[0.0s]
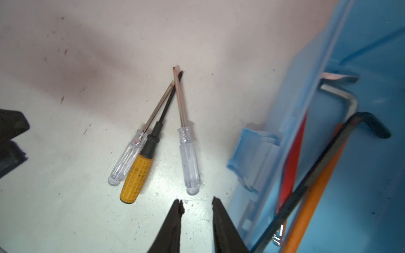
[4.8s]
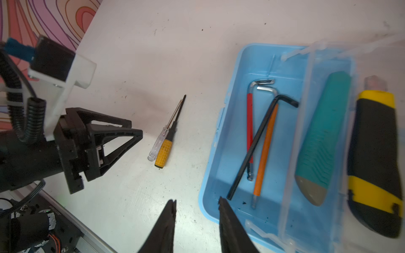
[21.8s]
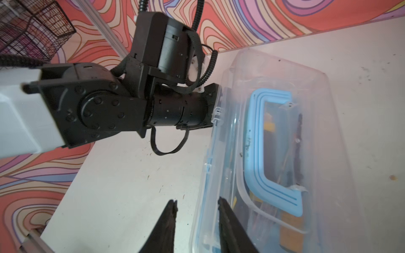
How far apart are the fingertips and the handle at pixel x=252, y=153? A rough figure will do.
12 centimeters
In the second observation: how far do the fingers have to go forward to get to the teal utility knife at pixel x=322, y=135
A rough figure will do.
8 centimeters
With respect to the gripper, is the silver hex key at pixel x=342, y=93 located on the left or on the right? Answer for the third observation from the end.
right
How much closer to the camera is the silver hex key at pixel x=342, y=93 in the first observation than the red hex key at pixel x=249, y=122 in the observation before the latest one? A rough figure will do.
12 centimeters
